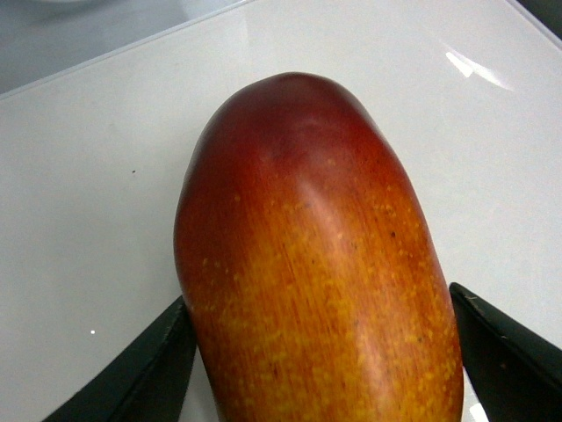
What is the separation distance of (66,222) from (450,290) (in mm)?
143

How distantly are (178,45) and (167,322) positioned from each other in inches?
5.96

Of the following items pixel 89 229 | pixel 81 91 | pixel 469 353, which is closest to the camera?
pixel 469 353

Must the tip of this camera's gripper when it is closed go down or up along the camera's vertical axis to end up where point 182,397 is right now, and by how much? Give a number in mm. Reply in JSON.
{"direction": "down", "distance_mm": 19}

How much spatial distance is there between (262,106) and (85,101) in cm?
12.8

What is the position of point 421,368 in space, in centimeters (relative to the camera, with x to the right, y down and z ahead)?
(2.5, 2.8, 6.6)

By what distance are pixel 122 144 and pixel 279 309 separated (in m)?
0.126

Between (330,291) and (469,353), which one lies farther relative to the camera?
(469,353)

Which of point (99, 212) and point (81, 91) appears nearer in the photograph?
point (99, 212)

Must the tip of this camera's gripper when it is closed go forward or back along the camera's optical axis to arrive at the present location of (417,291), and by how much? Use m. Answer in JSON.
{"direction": "back", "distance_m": 0.032}

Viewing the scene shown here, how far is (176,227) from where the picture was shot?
82 mm

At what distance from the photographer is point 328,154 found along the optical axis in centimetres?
7.3

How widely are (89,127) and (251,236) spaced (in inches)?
5.18

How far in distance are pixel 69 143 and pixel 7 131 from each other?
3.0 centimetres

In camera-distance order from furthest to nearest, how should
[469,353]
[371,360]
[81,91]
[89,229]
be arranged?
[81,91], [89,229], [469,353], [371,360]

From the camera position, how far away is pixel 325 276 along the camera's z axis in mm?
65

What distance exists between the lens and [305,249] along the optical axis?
0.220 ft

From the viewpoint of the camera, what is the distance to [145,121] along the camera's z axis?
6.33 inches

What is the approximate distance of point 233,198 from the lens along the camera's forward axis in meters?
0.072

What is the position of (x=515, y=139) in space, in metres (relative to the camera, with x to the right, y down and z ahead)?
(0.101, -0.036, 0.160)

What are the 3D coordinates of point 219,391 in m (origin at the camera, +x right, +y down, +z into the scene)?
(-0.015, 0.036, 0.073)

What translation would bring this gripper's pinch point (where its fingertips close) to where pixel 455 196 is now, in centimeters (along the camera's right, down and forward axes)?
(6.0, -3.2, 4.7)

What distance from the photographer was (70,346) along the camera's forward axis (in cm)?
12.6

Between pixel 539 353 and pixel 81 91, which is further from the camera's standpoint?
pixel 81 91

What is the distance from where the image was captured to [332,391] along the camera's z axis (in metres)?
0.063

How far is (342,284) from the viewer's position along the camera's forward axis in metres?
0.065

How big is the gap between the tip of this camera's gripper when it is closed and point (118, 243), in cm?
8.7
